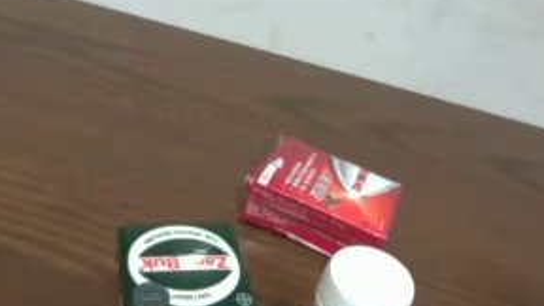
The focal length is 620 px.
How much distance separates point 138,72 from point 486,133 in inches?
12.61

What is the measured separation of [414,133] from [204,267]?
29.4 cm

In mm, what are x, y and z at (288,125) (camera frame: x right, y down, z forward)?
(13, -22, 498)

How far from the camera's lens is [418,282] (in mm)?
372

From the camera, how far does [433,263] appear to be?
39.2cm

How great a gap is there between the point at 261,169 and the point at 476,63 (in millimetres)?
297

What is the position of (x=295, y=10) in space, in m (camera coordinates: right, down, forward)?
(0.022, -0.132, 0.574)

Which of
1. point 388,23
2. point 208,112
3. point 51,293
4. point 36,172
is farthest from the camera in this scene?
point 388,23

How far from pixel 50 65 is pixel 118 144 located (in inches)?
4.74

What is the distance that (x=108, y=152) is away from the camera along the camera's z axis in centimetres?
41.3

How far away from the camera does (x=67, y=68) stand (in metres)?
0.494

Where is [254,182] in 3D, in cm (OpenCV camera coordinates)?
(-1.1, 1.8, 36.4)

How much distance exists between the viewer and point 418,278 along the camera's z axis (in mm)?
376

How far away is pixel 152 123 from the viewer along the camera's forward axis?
0.455 m

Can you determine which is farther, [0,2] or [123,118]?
[0,2]

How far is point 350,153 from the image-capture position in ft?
1.586

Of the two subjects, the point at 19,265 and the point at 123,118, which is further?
the point at 123,118

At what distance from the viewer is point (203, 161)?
429 mm

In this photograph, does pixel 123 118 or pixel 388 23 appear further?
pixel 388 23

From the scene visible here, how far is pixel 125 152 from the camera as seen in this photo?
1.370 feet

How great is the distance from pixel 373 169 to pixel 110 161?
0.642ft

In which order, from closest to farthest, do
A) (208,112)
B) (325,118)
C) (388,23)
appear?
1. (208,112)
2. (325,118)
3. (388,23)

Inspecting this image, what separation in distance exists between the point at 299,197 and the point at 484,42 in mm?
300
